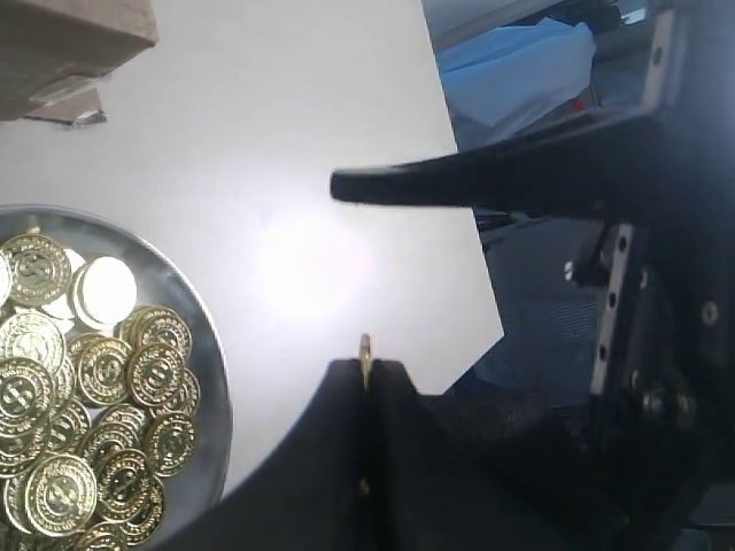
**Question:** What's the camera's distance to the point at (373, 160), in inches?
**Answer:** 28.5 inches

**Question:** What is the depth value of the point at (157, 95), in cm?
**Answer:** 43.9 centimeters

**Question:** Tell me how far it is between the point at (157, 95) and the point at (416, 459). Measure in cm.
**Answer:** 42.4 centimeters

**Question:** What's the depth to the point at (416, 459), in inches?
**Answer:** 3.1 inches

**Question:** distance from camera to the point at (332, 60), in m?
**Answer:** 0.702 meters

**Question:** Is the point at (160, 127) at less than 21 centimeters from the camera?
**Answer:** no

